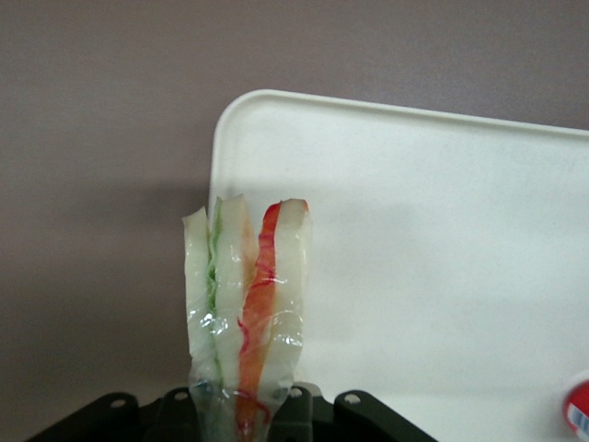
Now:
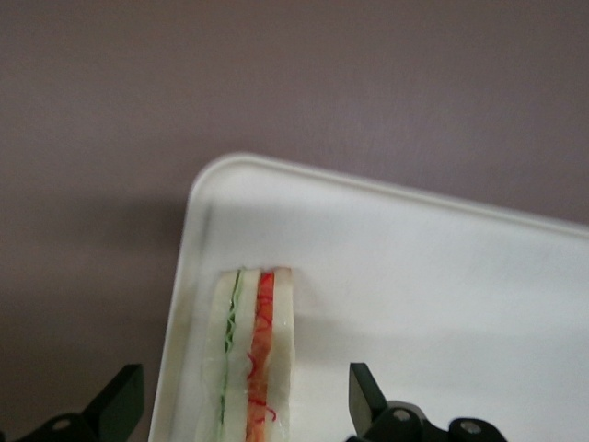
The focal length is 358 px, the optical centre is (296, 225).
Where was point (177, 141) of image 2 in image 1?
[199, 83]
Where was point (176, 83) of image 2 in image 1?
[193, 26]
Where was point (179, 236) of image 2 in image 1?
[209, 176]
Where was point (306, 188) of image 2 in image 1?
[327, 118]
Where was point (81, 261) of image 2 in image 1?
[121, 207]
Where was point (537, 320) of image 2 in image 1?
[563, 232]
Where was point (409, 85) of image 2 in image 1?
[423, 3]
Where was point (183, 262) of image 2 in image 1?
[215, 200]
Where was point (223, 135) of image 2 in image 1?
[242, 74]
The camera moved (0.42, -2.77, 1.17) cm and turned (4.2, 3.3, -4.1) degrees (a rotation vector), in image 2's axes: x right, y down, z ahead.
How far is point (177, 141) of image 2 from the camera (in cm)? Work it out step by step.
In image 1: (199, 83)
Lens distortion: small
Without the rotation = (199, 83) rotated by (-4.2, -3.3, 4.1) degrees = (189, 103)
Parallax in y = 103 - 141 = -38 px
Pixels from centre = 103 - 225 = -122 px
Depth = (focal length · move down - pixels from centre · move ahead) / parallax = (358 · (-2.77) - (-122) · 1.17) / (-38) = (-991.66 - (-142.74)) / (-38) = -848.92 / (-38) = 22.3 cm
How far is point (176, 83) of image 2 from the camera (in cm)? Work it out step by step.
In image 1: (193, 26)
Lens distortion: small
Without the rotation = (193, 26) rotated by (-4.2, -3.3, 4.1) degrees = (188, 49)
Parallax in y = 49 - 83 = -34 px
Pixels from centre = 49 - 225 = -176 px
Depth = (focal length · move down - pixels from centre · move ahead) / parallax = (358 · (-2.77) - (-176) · 1.17) / (-34) = (-991.66 - (-205.92)) / (-34) = -785.74 / (-34) = 23.1 cm
